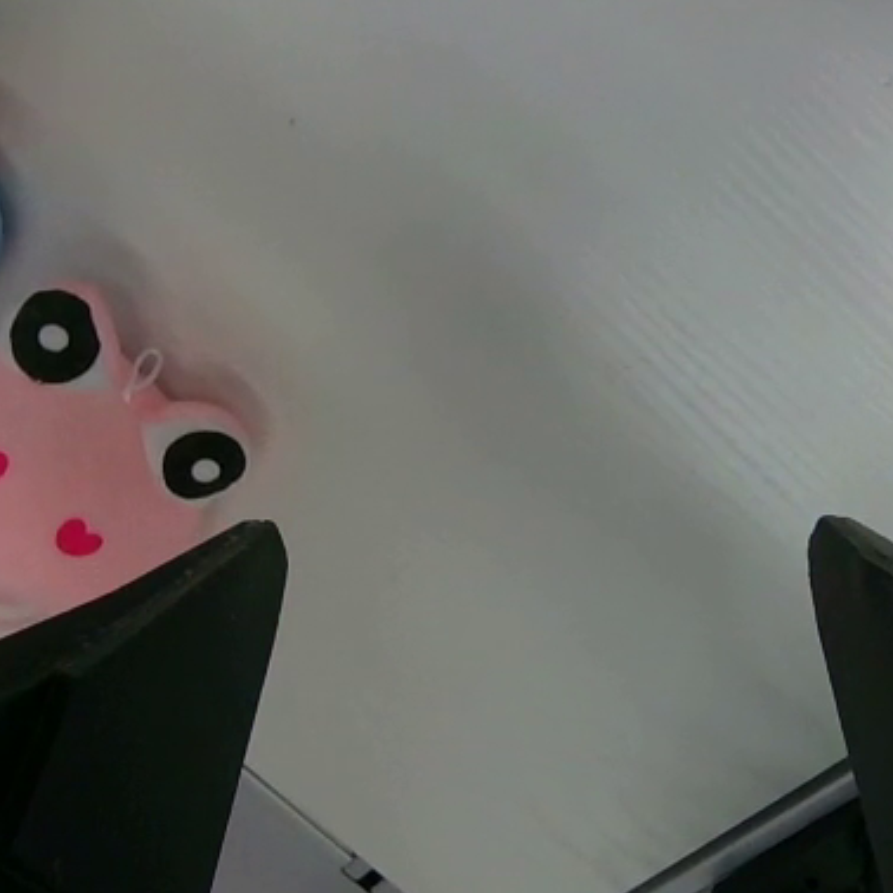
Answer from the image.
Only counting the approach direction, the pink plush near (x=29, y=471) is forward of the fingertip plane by 0.099 m.
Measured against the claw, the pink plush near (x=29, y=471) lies left.
